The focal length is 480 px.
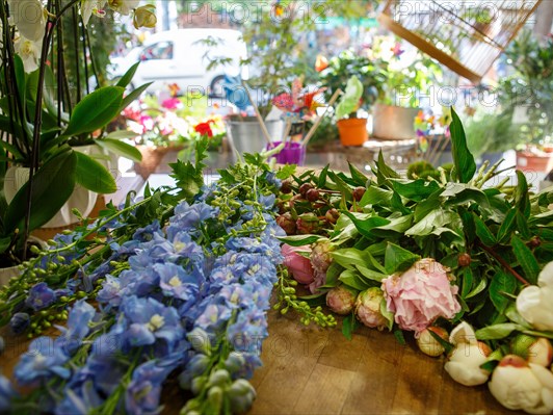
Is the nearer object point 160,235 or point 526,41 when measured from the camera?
point 160,235

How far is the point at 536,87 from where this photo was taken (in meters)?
2.65

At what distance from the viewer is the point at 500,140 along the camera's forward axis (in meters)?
2.67

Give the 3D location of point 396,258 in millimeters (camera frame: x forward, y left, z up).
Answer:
(587, -148, -63)

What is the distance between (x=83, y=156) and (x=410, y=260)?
2.04ft

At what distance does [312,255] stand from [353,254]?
0.07 m

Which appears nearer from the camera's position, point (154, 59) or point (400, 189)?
point (400, 189)

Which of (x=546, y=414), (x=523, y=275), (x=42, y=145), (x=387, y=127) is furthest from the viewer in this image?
(x=387, y=127)

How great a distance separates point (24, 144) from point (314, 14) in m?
1.99

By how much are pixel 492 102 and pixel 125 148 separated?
223 cm

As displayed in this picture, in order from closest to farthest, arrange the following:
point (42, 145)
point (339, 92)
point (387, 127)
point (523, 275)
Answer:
1. point (523, 275)
2. point (42, 145)
3. point (339, 92)
4. point (387, 127)

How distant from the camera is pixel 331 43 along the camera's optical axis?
3.11 metres

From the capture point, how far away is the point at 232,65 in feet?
8.43

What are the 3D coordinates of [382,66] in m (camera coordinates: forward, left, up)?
(2.53, -0.56, 0.75)

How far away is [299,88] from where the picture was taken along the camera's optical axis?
5.32ft

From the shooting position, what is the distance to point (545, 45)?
8.73 feet

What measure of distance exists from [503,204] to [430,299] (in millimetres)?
178

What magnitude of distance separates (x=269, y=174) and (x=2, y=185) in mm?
503

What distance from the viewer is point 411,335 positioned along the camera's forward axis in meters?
0.61

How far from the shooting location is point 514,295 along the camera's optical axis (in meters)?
0.54

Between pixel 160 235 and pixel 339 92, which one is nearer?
pixel 160 235

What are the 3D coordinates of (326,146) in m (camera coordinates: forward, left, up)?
(2.63, -0.28, 0.34)

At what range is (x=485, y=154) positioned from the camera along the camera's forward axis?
9.01 ft
